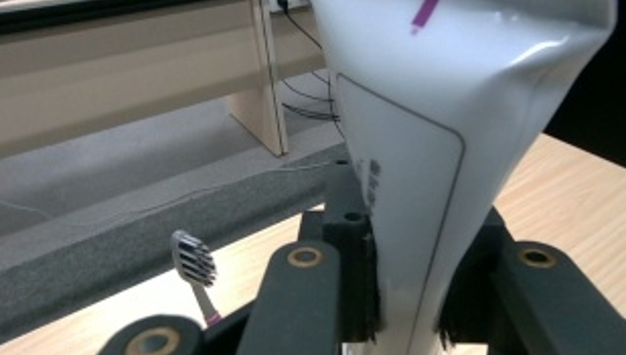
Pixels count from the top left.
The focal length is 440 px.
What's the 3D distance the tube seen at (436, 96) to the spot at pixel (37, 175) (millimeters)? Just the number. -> 2179
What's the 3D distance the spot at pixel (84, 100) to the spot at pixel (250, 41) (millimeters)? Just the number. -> 551
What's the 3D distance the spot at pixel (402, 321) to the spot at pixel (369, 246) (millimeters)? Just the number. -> 15
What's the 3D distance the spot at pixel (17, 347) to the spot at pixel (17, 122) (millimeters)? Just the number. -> 1164
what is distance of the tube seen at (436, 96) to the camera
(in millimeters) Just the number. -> 52
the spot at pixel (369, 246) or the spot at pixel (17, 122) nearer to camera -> spot at pixel (369, 246)
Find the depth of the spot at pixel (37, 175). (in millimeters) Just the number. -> 1914
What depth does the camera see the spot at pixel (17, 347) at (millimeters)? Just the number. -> 406
